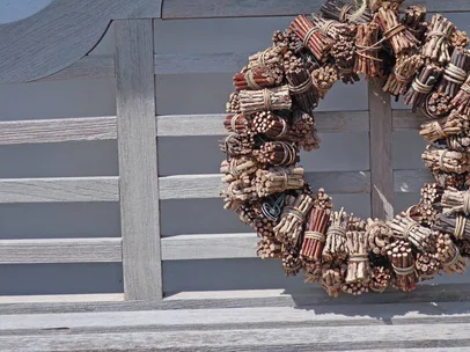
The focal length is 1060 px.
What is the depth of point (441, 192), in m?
1.464
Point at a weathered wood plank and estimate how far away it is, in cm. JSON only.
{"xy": [430, 0], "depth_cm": 149.3}
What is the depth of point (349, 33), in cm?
144.2
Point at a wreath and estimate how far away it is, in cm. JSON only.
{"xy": [402, 74], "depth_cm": 144.5}
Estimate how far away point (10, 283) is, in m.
1.637
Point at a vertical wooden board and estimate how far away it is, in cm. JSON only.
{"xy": [138, 159], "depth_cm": 150.0}
